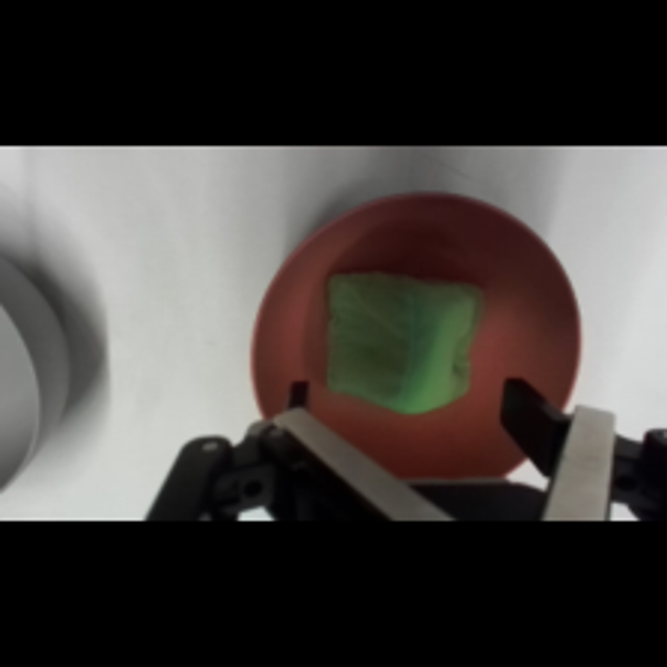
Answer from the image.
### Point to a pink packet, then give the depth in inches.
no pink packet in this image

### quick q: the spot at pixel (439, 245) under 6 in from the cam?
nope

